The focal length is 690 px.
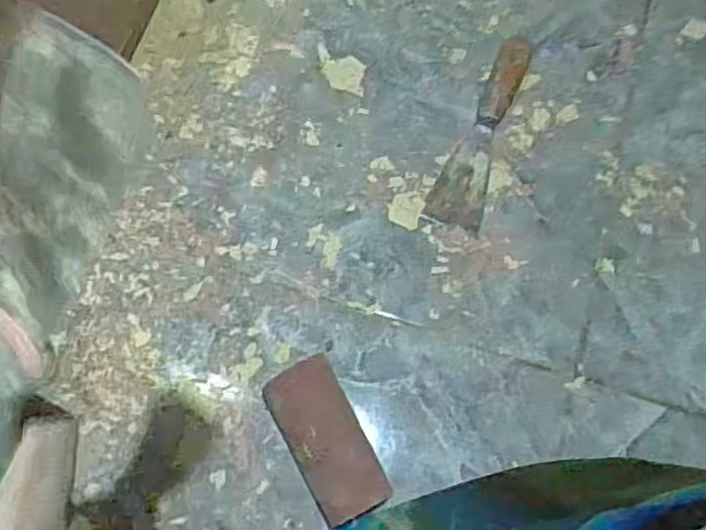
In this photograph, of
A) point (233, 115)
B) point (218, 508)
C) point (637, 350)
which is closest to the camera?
point (218, 508)

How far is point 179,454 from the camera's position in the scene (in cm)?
46.7

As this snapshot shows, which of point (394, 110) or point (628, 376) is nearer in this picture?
point (628, 376)

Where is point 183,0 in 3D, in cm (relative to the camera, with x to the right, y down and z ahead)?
(-14.5, -22.6, 58.7)

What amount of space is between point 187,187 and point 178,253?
54 millimetres

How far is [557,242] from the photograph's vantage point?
1.726 ft

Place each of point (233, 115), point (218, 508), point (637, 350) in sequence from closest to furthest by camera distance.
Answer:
1. point (218, 508)
2. point (637, 350)
3. point (233, 115)

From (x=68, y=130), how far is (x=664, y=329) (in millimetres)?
457

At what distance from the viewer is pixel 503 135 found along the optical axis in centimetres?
55.9

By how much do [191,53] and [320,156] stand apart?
143mm

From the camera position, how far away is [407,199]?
0.54 metres

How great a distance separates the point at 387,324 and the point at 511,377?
0.09 metres

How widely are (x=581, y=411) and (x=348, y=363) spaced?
16.2 cm

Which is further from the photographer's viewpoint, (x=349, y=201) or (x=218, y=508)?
(x=349, y=201)

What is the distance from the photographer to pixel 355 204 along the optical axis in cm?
53.4

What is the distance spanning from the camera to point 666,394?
1.617ft

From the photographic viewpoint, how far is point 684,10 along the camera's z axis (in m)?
0.61

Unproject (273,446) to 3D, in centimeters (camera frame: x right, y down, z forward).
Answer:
(-5.4, 12.3, 47.1)

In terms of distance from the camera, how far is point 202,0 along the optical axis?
1.928 feet

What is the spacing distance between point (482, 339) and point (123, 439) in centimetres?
26.1

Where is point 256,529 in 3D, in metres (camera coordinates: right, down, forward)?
(-0.063, 0.173, 0.452)

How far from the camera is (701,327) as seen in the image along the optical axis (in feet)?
1.70

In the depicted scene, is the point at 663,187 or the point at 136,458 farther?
the point at 663,187
